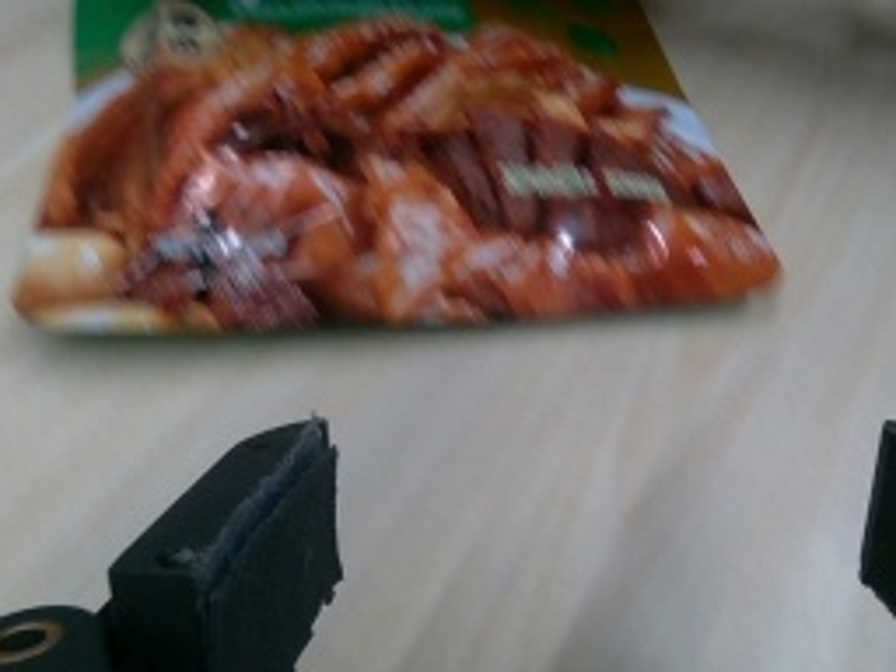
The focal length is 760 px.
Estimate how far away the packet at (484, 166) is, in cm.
18.0
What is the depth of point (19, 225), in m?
0.163
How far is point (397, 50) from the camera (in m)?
0.196
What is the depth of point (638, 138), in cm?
19.6
